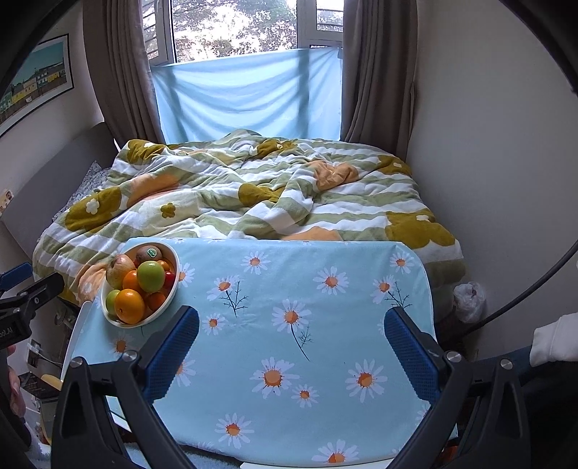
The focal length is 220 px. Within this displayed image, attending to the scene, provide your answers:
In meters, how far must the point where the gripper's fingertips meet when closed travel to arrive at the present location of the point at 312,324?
0.228

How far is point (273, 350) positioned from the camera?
31.0 centimetres

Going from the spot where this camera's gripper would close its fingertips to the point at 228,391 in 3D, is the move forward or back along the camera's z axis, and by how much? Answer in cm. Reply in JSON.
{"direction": "forward", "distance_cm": 13.4}

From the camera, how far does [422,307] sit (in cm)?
32.4

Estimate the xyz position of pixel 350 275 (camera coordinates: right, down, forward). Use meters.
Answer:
(0.112, 0.053, 0.397)

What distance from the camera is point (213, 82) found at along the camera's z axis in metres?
1.136

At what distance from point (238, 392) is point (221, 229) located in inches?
21.89

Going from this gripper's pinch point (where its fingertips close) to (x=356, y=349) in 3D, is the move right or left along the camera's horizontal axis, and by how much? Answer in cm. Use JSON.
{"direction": "right", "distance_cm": 10.1}

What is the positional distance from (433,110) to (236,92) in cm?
122.3

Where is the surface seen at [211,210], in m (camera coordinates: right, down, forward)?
(-0.302, -0.137, 0.812)

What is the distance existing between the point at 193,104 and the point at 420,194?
5.290 ft

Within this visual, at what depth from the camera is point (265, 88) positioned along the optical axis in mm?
1195

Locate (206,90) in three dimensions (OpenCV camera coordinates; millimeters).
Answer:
(-576, -1084, 1172)

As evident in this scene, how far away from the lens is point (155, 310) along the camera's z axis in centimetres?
32.0

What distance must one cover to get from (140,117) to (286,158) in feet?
3.686

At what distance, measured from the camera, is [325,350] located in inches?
12.10

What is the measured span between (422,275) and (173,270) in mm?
485

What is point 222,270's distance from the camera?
41.2cm

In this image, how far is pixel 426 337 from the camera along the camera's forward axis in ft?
0.257

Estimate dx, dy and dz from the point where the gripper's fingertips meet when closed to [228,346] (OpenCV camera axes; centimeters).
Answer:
(-9.6, 12.0, 18.3)

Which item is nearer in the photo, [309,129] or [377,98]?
[377,98]

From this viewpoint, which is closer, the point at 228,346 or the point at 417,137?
the point at 228,346

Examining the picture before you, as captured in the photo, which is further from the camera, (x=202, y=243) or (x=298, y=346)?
(x=202, y=243)

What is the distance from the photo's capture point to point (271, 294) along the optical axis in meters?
0.376

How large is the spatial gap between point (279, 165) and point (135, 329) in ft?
3.045

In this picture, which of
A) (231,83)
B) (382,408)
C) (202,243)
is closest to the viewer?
(382,408)

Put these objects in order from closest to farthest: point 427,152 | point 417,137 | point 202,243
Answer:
point 202,243 → point 427,152 → point 417,137
